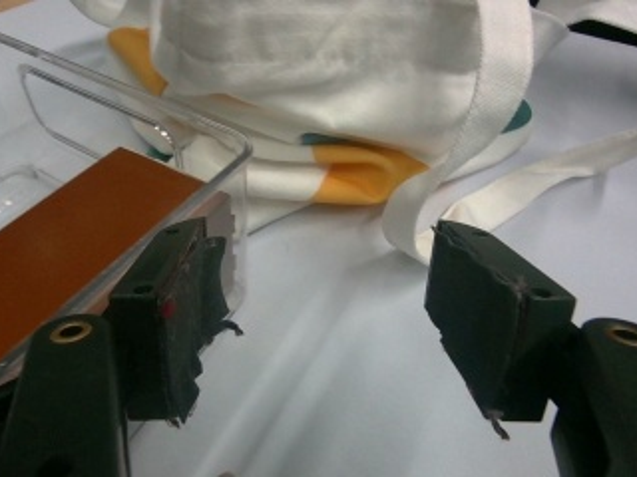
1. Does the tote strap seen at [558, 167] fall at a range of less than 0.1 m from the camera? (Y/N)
N
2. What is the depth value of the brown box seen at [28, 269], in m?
0.111
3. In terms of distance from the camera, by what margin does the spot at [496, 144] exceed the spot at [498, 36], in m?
0.118
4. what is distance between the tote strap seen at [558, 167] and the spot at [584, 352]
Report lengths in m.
0.234
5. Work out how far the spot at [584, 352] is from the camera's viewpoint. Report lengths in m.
0.067
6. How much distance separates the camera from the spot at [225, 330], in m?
0.173
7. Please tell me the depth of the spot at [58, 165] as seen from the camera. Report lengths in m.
0.227
